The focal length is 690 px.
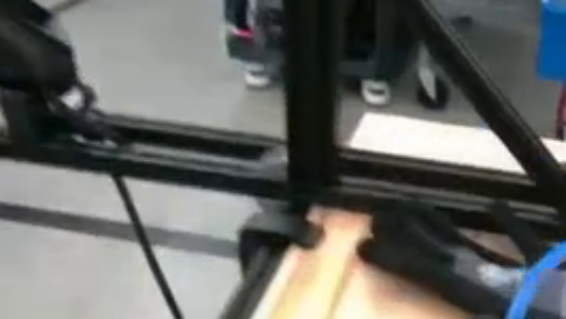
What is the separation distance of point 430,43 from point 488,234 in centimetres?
16.0

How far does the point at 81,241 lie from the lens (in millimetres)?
1867

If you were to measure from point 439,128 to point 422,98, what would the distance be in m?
1.87

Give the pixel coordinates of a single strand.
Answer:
(518, 309)

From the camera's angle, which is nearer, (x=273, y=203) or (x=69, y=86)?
(x=273, y=203)

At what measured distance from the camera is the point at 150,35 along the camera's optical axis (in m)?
3.10

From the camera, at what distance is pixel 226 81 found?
267.1 centimetres

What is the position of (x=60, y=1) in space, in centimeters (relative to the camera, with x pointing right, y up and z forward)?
(-93.7, 68.1, 340.7)

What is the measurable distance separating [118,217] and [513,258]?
157.9 centimetres

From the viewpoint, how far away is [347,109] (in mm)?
2494

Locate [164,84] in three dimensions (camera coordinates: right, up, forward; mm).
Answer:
(-401, 263, 2674)

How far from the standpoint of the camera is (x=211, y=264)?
1.76 meters

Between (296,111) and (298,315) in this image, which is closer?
(298,315)

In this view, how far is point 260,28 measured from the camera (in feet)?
8.62

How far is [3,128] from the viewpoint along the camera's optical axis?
651 millimetres

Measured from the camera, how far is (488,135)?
26.45 inches

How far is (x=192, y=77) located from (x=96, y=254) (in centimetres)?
104.6
